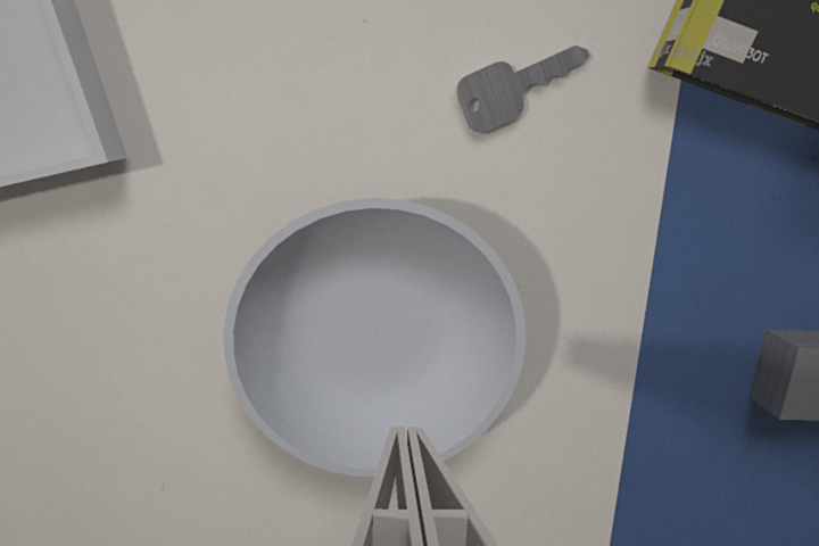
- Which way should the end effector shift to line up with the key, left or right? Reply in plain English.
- The side of the gripper that the key is on is the right.
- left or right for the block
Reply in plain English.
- To line up with the block, the gripper must shift right.
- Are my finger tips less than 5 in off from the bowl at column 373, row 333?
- Yes
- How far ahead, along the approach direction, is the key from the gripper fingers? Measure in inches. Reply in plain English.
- Depth-wise, along the approach, the key lies in front of the fingers by 3.1 in.
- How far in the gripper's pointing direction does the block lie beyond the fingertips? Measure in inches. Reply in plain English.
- Along where the gripper points, the separation between its tips and the block is 2.7 in.
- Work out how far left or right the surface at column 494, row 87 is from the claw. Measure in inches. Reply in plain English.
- The sideways correction needed to align the end effector with the surface at column 494, row 87 is 1.3 in to the right.
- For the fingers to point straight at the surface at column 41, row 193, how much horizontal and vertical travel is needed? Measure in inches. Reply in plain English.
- Depth aside, aligning with the surface at column 41, row 193 needs a move of 4.4 in to the left and 1.7 in up.
